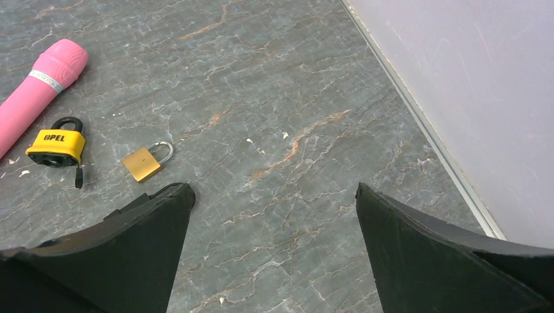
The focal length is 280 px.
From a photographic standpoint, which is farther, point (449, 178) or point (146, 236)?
point (449, 178)

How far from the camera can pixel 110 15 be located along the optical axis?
46.2 cm

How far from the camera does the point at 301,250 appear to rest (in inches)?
12.02

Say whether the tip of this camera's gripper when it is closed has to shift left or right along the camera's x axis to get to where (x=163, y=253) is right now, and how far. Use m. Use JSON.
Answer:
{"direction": "left", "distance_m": 0.044}

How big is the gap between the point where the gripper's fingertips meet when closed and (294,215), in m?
0.18

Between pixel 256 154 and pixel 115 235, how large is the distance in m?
0.28

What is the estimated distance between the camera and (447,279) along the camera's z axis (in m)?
0.07

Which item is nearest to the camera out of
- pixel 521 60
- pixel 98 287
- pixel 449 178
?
pixel 98 287

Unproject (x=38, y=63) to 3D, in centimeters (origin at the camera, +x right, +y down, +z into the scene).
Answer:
(-30.2, -12.0, 35.6)

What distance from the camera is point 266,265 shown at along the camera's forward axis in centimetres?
29.7

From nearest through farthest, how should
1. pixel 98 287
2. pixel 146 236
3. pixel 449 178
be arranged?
pixel 98 287 < pixel 146 236 < pixel 449 178

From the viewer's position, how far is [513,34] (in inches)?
11.50

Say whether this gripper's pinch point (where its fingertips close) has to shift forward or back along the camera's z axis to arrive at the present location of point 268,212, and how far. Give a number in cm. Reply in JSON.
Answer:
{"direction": "forward", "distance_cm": 17.3}

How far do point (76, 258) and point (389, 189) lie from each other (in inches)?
13.21

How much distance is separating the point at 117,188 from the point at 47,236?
0.270 feet

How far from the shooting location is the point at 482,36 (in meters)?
0.32

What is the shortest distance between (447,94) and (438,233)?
1.226ft

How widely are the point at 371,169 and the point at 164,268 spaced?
29.4 centimetres

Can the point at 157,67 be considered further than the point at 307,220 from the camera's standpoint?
Yes

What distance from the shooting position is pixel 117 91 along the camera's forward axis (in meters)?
0.39

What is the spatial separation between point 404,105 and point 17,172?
1.653ft

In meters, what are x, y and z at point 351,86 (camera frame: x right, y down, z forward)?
(0.111, -0.105, 0.416)

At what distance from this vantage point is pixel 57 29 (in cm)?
44.2

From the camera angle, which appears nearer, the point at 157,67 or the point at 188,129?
the point at 188,129

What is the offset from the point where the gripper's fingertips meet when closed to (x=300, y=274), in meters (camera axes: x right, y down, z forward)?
(0.027, 0.105, 0.145)

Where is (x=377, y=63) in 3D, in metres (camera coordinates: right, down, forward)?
(0.160, -0.147, 0.440)

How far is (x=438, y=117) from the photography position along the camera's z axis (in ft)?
1.28
